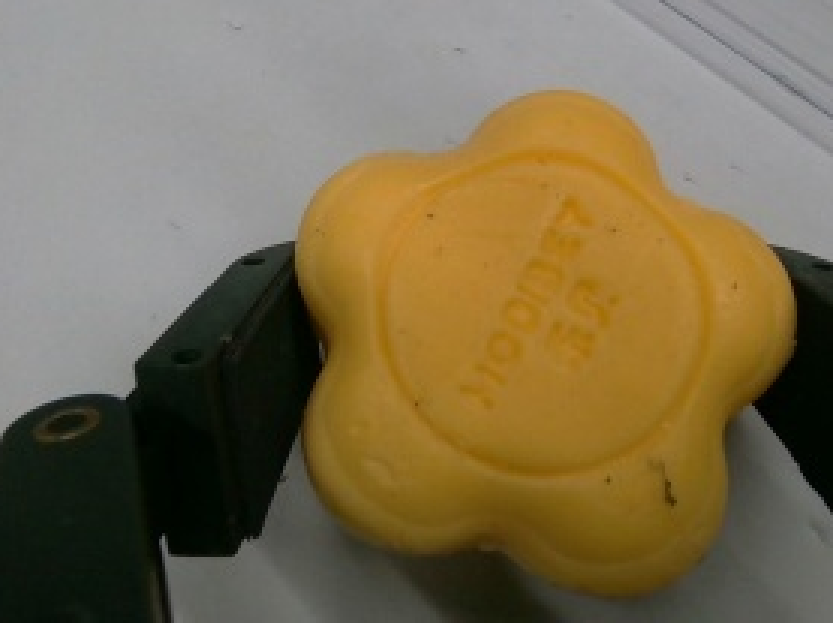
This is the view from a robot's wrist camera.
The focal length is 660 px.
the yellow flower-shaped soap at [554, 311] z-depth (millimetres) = 77
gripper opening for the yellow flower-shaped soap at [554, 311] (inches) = 2.1
